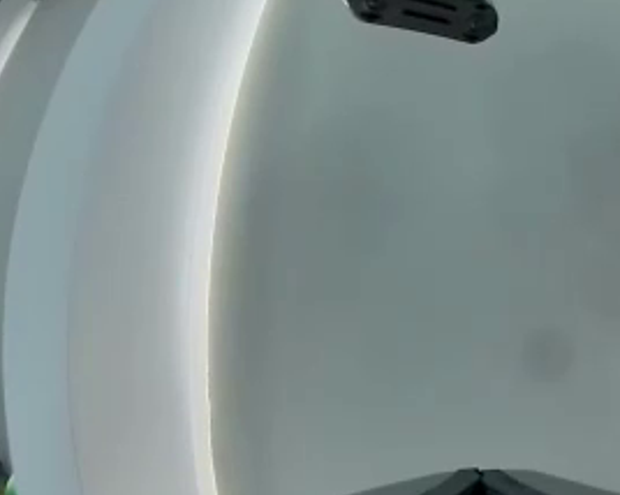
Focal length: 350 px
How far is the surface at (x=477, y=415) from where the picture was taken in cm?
~28.7 cm.
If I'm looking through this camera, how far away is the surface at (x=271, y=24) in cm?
~58.2 cm.
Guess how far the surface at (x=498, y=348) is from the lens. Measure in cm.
~29.2 cm.
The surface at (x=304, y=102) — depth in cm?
~49.1 cm.
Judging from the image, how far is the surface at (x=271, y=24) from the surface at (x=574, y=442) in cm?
~73.1 cm.
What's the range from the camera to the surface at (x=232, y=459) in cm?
~41.7 cm.
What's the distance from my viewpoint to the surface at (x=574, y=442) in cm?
~23.0 cm.
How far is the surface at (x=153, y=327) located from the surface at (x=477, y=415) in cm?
~37.2 cm.
